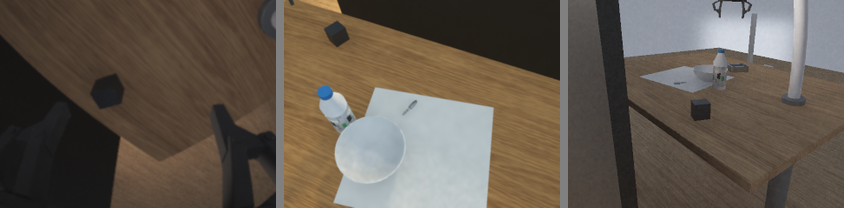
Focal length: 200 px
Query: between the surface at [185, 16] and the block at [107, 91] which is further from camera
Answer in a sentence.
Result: Between the surface at [185, 16] and the block at [107, 91], the object deeper in the scene is the block at [107, 91].
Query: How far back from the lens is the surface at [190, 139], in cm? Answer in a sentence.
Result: Relative to the camera, the surface at [190, 139] sits at a depth of 56.5 cm.
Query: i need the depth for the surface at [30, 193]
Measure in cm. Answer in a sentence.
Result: Relative to the camera, the surface at [30, 193] sits at a depth of 6.1 cm.
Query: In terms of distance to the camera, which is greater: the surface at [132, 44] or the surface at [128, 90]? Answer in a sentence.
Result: Between the surface at [132, 44] and the surface at [128, 90], the more distant from the lens is the surface at [128, 90].
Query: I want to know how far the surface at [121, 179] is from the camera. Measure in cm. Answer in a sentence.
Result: The surface at [121, 179] is at a depth of 232.0 cm.
